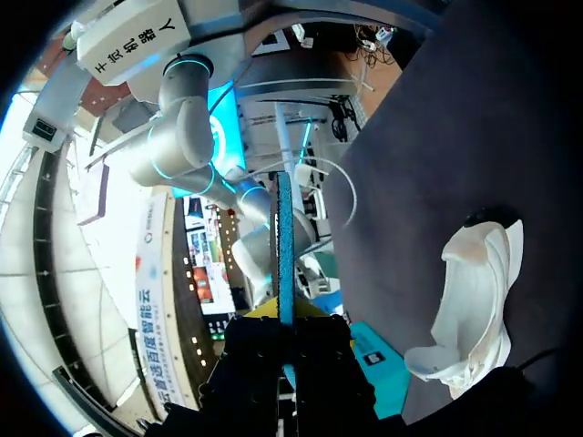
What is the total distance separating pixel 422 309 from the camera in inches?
12.30

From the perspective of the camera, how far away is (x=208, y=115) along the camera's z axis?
1.044 ft

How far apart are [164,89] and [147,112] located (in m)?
2.643

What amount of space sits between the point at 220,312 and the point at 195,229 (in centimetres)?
359.0

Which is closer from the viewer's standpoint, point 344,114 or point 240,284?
point 344,114

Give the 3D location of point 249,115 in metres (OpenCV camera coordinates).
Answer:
(-0.744, -1.965, 3.070)

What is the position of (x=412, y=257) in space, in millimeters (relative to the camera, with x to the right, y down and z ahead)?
(262, 74, 350)

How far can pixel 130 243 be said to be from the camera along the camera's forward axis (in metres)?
5.416

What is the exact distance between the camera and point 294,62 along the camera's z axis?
142.0cm

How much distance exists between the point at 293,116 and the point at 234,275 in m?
6.491

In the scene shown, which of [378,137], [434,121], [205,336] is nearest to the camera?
[434,121]

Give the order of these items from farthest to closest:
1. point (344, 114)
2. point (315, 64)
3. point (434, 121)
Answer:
point (344, 114), point (315, 64), point (434, 121)

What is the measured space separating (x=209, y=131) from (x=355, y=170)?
43.5cm

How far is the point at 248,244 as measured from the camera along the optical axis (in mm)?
423

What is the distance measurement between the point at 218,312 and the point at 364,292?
8.010 m

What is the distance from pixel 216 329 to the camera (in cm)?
694.5

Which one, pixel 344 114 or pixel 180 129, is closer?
pixel 180 129

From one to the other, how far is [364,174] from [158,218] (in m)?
7.491

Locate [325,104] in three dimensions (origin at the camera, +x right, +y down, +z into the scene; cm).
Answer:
(47.1, -156.9, 217.2)

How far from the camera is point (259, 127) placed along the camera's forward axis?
11.666ft

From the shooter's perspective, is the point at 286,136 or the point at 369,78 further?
the point at 286,136

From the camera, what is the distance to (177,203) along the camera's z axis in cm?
665.1

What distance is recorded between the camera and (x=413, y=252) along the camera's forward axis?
1.134ft
